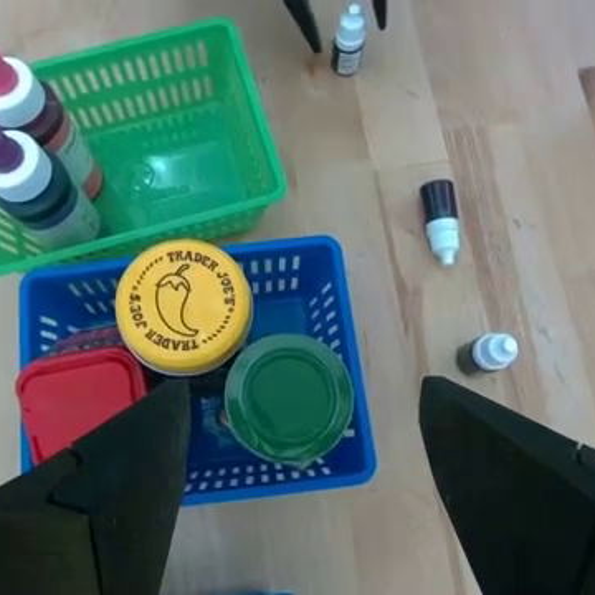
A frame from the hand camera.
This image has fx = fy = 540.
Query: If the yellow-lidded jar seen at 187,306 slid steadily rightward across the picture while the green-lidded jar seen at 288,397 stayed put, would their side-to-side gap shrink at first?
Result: yes
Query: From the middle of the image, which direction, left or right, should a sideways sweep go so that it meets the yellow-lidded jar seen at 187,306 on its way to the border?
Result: left
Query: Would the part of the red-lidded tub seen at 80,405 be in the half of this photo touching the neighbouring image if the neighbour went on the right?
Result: no
